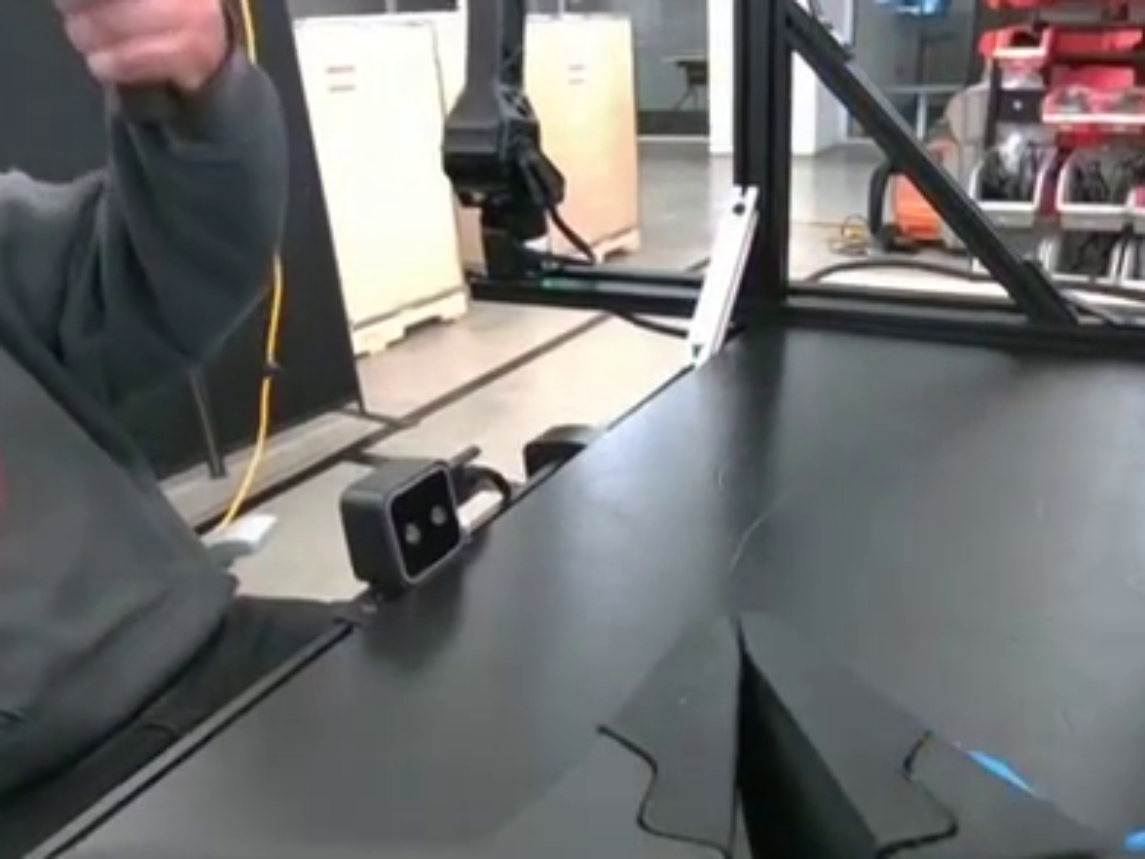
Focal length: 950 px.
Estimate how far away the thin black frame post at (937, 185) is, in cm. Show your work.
Real span ≈ 28.4 cm
Edges: (786, 16), (1060, 323)
Apparent span = √((1060 − 786)² + (323 − 16)²) = 411 px
Depth = focal length × real span ÷ apparent span = 950 × 28.4 ÷ 411 = 65.6 cm
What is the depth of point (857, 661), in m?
0.355
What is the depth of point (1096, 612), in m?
0.374
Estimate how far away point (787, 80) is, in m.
0.675
